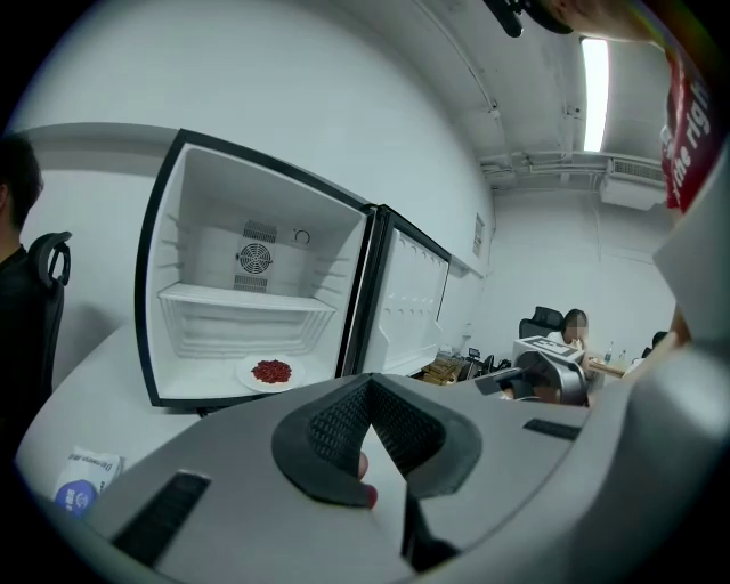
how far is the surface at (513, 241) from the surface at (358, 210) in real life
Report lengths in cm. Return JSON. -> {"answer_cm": 313.1}
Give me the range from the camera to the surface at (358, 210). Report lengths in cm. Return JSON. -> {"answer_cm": 37.1}
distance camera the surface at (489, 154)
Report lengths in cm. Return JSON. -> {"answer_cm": 172.4}
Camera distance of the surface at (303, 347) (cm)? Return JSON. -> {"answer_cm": 51.1}
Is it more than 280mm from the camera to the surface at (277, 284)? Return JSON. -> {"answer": true}
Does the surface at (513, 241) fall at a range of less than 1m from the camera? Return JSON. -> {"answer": false}
